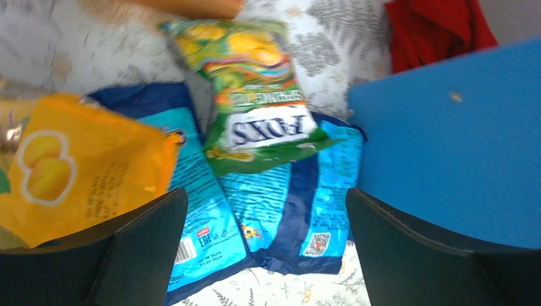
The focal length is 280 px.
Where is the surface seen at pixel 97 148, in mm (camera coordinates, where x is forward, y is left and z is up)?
(145, 93, 4)

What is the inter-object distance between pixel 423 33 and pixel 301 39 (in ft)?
0.58

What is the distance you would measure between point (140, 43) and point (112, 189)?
0.15 meters

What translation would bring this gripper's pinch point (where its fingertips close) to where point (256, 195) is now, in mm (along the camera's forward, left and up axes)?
(103, 12, -17)

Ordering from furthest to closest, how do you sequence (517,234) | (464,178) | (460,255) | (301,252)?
(301,252) → (464,178) → (517,234) → (460,255)

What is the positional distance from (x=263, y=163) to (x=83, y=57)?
170 millimetres

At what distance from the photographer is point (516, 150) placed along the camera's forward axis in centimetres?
20.5

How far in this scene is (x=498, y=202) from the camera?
21.3 cm

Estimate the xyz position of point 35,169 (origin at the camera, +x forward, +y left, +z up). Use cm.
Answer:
(12.5, 10.9, -0.6)

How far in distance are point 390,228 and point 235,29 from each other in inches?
8.34

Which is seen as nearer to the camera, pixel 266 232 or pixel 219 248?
pixel 219 248

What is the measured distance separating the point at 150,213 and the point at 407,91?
0.909ft

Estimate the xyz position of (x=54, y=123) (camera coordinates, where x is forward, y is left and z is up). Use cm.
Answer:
(13.4, 10.7, 1.6)

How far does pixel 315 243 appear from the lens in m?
0.29

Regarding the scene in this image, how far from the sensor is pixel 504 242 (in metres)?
0.21

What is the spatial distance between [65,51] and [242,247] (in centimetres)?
21.7

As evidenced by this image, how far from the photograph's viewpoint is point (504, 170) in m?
0.21

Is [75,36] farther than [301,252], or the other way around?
[301,252]

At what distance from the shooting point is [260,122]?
0.23 meters

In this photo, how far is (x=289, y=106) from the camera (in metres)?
0.24

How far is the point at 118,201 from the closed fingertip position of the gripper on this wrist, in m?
0.08

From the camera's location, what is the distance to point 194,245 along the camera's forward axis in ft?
0.74

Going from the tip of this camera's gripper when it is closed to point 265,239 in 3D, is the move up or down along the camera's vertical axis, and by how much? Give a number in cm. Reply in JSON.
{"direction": "down", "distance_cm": 6.3}

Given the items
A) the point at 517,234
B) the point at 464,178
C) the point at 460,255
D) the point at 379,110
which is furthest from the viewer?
the point at 379,110

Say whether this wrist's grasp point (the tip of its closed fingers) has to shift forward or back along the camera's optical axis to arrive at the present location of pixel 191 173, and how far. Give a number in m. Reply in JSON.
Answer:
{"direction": "forward", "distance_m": 0.072}

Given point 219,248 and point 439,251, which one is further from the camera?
point 219,248

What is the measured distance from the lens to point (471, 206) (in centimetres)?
23.0
